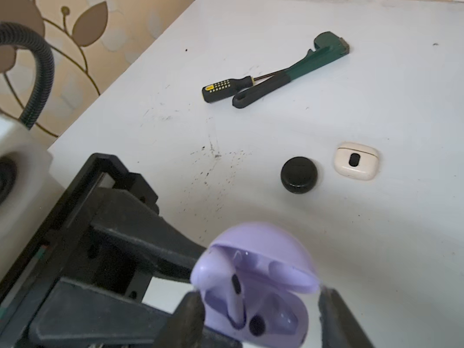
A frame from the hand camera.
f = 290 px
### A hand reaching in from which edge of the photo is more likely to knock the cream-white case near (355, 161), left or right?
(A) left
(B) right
(B) right

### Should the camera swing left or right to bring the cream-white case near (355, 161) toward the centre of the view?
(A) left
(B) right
(B) right

